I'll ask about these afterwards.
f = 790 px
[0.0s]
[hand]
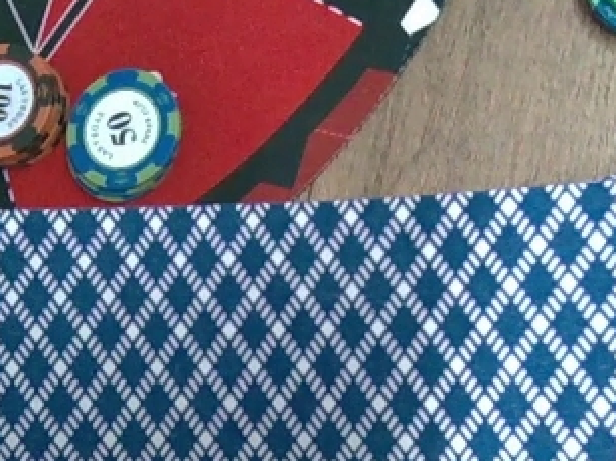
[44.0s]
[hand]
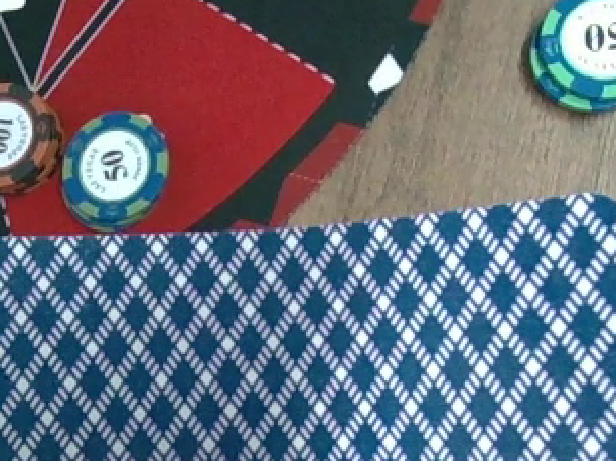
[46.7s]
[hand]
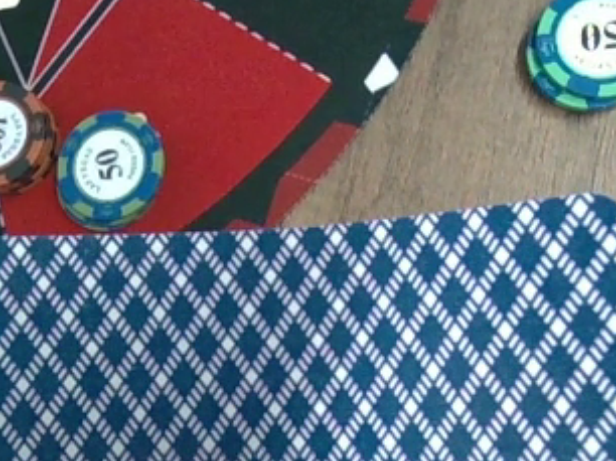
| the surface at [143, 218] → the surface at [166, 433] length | 23 cm |
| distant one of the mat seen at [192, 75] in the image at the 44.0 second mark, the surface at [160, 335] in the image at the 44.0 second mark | The mat seen at [192, 75] in the image at the 44.0 second mark |
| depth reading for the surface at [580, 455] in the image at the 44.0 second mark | 6 cm |
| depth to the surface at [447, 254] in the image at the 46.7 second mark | 7 cm |
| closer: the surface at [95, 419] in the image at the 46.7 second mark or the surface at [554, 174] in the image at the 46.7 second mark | The surface at [95, 419] in the image at the 46.7 second mark |
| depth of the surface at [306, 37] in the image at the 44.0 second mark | 29 cm |
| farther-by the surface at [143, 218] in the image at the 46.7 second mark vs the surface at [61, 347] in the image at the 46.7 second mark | 22 cm |
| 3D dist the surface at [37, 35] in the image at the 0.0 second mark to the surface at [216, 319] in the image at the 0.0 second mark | 25 cm |
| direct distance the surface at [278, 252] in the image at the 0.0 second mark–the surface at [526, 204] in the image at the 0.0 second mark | 2 cm |
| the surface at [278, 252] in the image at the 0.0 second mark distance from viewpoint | 6 cm |
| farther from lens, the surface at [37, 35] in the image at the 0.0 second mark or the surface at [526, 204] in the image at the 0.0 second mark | The surface at [37, 35] in the image at the 0.0 second mark |
